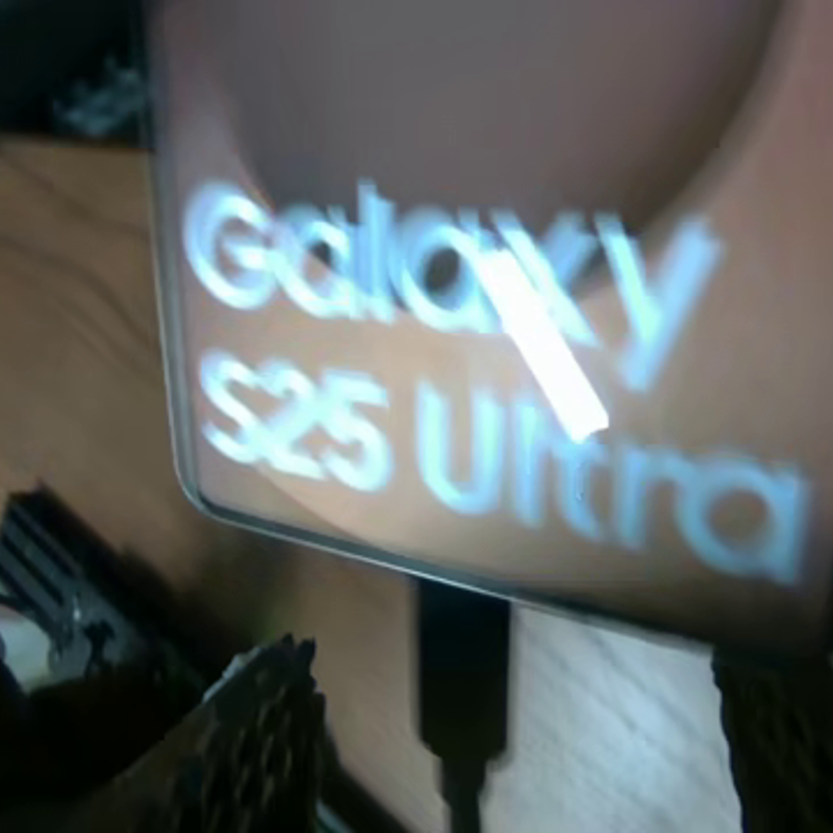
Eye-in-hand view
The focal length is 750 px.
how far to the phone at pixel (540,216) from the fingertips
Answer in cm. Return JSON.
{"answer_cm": 6.0}
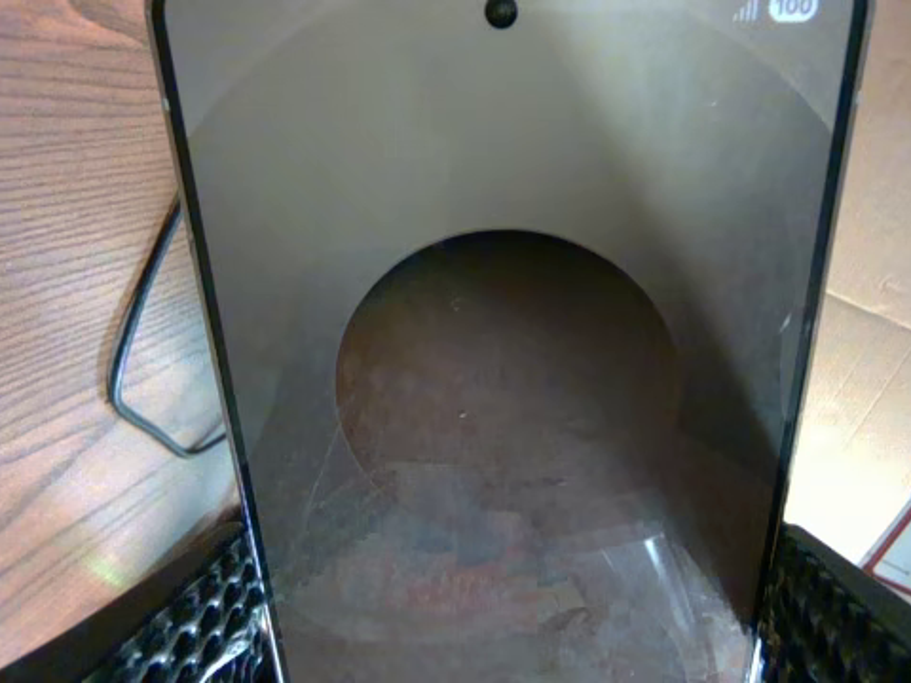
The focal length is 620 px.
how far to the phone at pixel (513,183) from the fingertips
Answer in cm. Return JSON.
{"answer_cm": 5.7}
